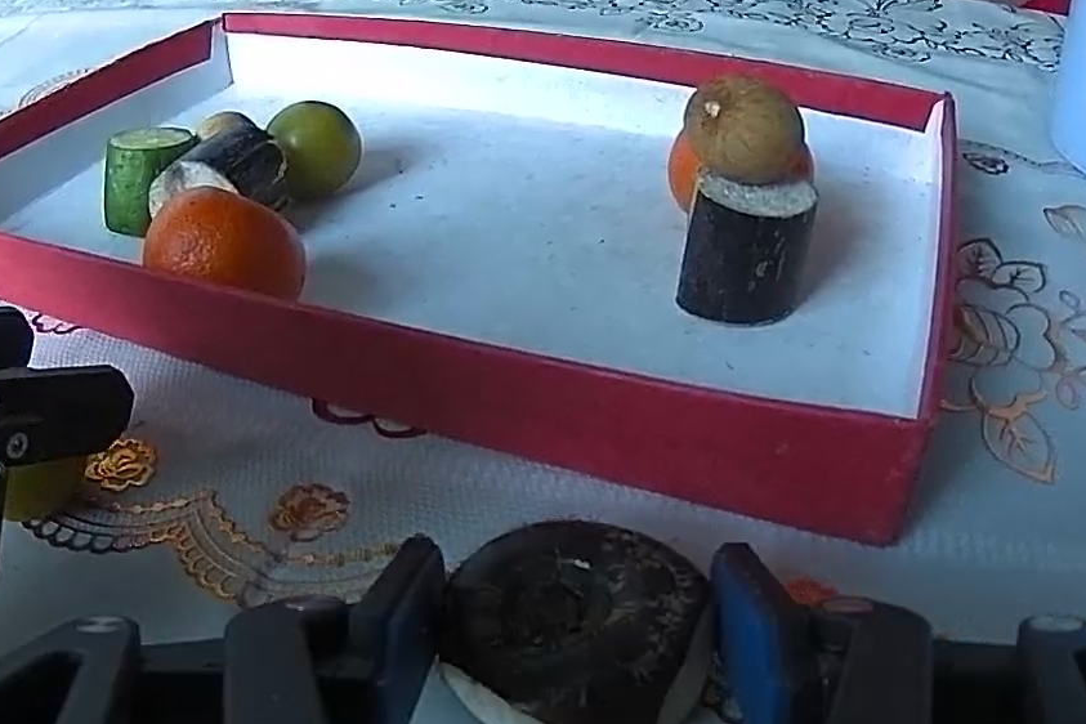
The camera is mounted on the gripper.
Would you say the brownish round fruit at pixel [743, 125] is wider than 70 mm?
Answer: No.
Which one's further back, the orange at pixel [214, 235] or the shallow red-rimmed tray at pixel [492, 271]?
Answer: The shallow red-rimmed tray.
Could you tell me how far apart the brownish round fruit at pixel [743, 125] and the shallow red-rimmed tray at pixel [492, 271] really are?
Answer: 85 mm.
